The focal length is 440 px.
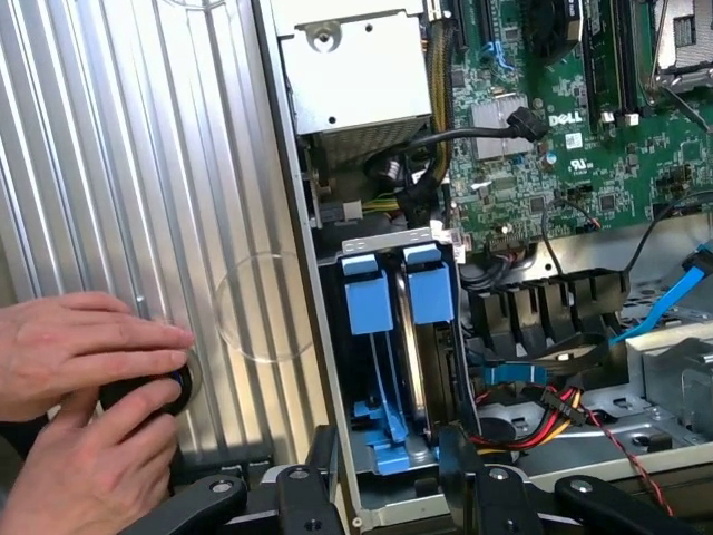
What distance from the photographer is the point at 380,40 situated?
0.195m

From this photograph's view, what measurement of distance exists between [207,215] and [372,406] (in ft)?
0.707

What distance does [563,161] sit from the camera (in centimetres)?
35.3

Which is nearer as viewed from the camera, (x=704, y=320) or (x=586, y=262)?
(x=704, y=320)

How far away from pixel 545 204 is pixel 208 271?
28.6 centimetres

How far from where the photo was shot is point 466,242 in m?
0.352

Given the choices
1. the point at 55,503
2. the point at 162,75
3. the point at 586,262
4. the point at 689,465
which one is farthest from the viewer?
the point at 586,262

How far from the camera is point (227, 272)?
375 millimetres

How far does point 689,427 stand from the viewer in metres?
0.251

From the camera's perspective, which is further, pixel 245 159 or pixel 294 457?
pixel 294 457

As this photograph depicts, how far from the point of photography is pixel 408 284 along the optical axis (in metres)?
0.220

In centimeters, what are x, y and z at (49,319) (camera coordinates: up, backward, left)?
(-3.2, -29.3, 20.7)

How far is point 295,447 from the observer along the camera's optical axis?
15.55 inches

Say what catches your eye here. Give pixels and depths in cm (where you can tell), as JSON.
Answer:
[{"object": "small black knob", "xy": [115, 395], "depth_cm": 32.7}, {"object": "light blue cable", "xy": [668, 302]}]

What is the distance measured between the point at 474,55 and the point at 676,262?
0.833 ft

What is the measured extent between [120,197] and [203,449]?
9.10 inches

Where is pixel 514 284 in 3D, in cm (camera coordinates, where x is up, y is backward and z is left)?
(-0.9, -30.8, -11.2)

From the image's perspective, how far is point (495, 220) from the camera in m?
0.356
